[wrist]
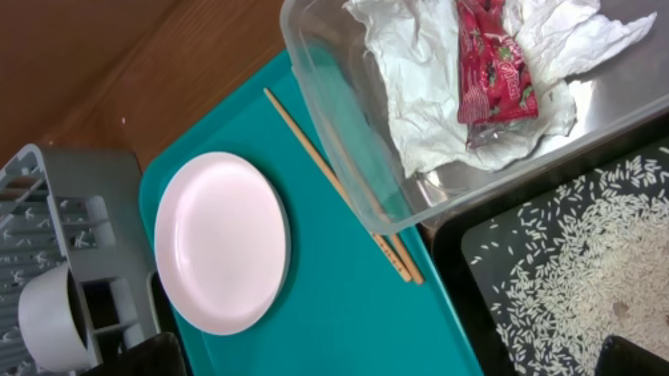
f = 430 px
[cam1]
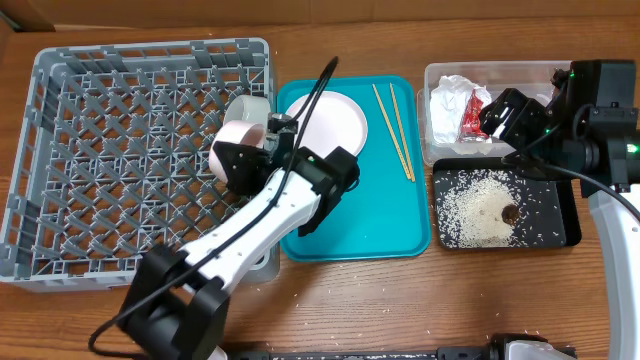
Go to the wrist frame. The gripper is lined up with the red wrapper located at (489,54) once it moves 69 mm right and 39 mm up.
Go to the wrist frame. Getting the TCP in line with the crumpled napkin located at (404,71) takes 12 mm right and 20 mm up.
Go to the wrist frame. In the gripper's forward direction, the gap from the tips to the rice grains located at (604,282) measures 178 mm.
